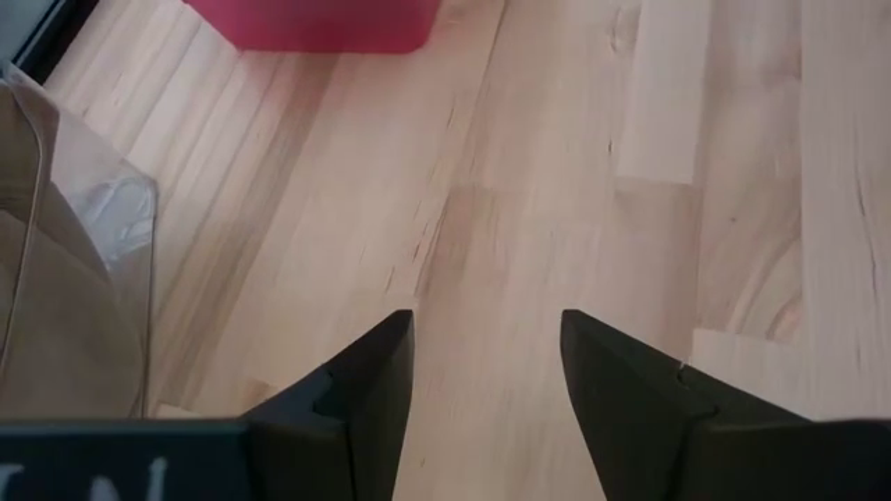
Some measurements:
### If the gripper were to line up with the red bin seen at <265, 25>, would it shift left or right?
Left.

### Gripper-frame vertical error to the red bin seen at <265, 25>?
Up by 101 mm.

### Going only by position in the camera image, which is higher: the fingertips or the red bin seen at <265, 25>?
The red bin seen at <265, 25>.

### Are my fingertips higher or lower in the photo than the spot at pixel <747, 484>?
Higher.

